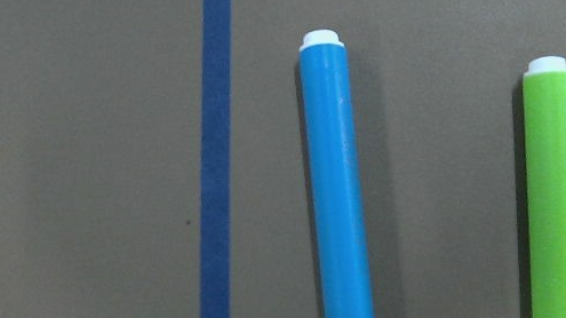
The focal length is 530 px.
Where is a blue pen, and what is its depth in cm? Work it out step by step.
Position in the image: (324, 61)
Endpoints: (316, 221), (362, 217)
Apparent size = sqrt((362 - 316)**2 + (221 - 217)**2) = 46 px
Real size ~ 1.4 cm
Distance = focal length * real size / apparent size = 530 * 1.4 / 46 = 16.1 cm
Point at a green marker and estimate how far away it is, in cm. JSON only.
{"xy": [550, 116], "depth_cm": 16.4}
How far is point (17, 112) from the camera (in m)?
0.187
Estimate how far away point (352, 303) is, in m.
0.162
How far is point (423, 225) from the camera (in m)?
0.175
